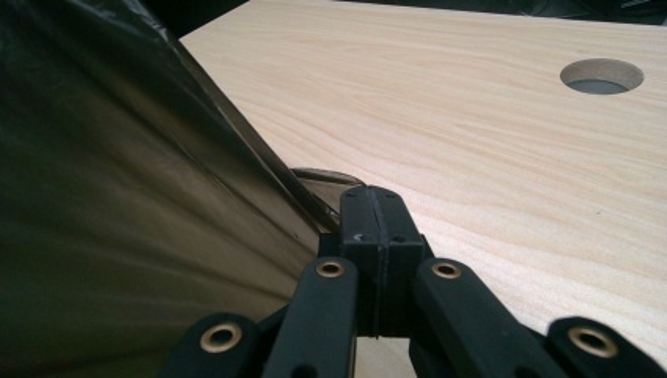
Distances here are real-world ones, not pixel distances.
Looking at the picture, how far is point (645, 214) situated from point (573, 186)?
1.32 inches

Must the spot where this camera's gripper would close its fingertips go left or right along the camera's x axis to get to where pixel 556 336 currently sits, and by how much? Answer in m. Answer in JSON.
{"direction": "right", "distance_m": 0.027}

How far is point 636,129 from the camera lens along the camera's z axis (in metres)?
0.210

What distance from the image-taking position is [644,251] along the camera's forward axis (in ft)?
0.527

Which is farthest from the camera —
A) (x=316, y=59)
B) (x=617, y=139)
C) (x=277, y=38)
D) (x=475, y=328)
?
(x=277, y=38)

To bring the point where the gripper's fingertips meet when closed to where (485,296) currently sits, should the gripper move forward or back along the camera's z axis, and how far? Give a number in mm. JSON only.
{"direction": "back", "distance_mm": 51}

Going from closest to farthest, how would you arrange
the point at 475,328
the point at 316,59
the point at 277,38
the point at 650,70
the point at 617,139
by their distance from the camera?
the point at 475,328 → the point at 617,139 → the point at 650,70 → the point at 316,59 → the point at 277,38

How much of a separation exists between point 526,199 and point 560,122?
7.6cm

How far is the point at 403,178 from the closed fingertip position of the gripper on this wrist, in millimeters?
122

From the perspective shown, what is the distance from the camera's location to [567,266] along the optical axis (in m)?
0.164

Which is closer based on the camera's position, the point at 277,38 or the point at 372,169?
the point at 372,169

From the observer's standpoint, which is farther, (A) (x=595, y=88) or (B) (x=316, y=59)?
(B) (x=316, y=59)

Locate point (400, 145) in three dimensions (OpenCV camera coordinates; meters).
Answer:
(0.049, -0.031, 0.250)

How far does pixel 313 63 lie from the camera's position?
0.373 metres

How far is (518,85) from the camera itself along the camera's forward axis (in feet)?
0.875

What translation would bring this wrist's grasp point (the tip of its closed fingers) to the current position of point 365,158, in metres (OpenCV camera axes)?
(0.015, -0.029, 0.137)

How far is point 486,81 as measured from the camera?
11.03 inches

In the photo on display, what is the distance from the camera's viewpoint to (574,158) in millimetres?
206

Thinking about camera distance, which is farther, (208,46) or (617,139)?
(208,46)

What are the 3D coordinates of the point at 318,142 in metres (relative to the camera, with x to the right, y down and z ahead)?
(-0.012, -0.037, 0.275)

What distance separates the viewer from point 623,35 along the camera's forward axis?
280 millimetres

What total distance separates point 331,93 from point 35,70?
0.249 m

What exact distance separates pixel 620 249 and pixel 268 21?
0.499 m

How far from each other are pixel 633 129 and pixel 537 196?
3.26 inches

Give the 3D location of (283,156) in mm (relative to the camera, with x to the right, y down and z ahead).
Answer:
(-39, -26, 273)

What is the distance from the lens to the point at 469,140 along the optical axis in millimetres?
238

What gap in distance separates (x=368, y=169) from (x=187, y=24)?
1.101m
